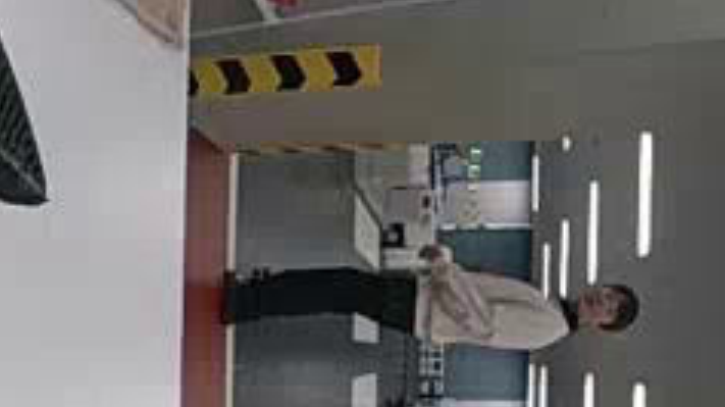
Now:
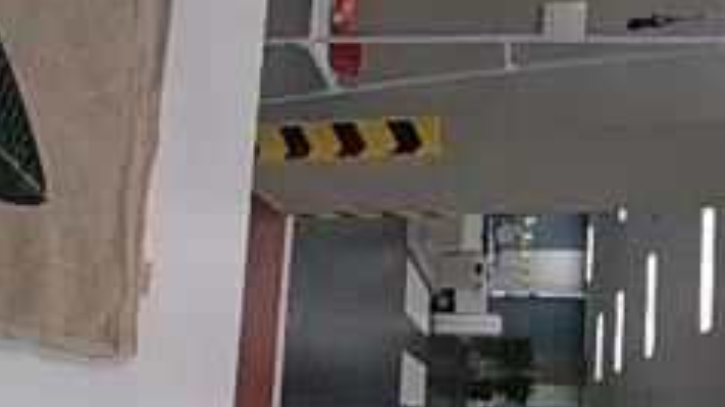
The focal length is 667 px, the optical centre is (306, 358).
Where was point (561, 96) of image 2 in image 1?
[497, 23]
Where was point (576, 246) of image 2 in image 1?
[522, 176]
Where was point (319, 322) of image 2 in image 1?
[269, 261]
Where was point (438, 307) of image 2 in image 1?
[388, 242]
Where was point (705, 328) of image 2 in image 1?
[643, 253]
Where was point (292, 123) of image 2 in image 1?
[230, 57]
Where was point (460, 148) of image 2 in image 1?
[400, 78]
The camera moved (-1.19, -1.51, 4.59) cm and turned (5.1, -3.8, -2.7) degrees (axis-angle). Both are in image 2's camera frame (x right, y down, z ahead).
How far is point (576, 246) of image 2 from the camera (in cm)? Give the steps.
Same point in image 1: (522, 176)
Lens distortion: small
Corrected for the turn = (522, 176) rotated by (-5.1, 3.8, 2.7) degrees = (574, 246)
Shift in x = 574 - 576 = -2 px, too small to triangulate
Depth by eye ≈ 999.6 cm
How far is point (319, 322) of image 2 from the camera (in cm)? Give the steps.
Same point in image 1: (269, 261)
Lens distortion: small
Corrected for the turn = (269, 261) rotated by (-5.1, 3.8, 2.7) degrees = (317, 321)
Shift in x = 317 - 319 = -2 px, too small to triangulate
Depth by eye ≈ 387.7 cm
